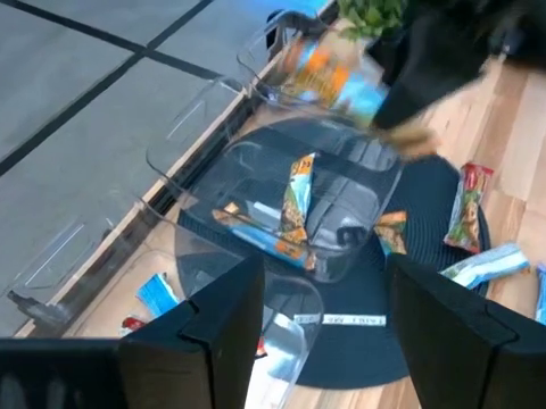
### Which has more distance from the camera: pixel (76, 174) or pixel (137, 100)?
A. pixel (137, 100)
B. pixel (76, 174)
A

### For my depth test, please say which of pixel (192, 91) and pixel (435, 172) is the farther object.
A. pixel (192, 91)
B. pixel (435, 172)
A

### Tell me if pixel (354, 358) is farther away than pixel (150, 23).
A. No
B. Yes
A

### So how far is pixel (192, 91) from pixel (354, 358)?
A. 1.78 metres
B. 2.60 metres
A

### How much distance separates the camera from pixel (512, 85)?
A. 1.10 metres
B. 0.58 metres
B

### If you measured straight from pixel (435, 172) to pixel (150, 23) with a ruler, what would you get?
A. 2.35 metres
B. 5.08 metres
A

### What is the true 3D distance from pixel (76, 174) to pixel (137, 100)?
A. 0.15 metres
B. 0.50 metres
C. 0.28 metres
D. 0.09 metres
B

